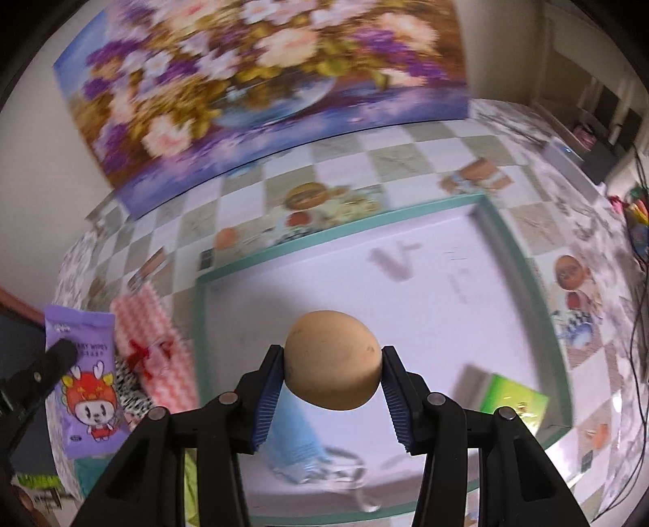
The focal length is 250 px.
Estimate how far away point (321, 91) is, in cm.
24.8
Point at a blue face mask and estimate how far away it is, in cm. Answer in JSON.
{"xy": [292, 438], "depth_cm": 15.3}
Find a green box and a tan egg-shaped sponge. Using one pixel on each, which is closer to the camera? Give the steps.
Green box: pixel (513, 401), depth: about 13.0 cm
Tan egg-shaped sponge: pixel (333, 358), depth: about 10.0 cm
Depths: 10.0 < 13.0
Answer: tan egg-shaped sponge
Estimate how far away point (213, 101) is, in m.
0.233
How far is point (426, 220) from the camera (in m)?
0.217
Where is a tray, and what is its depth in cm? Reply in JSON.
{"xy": [345, 233], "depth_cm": 21.4}
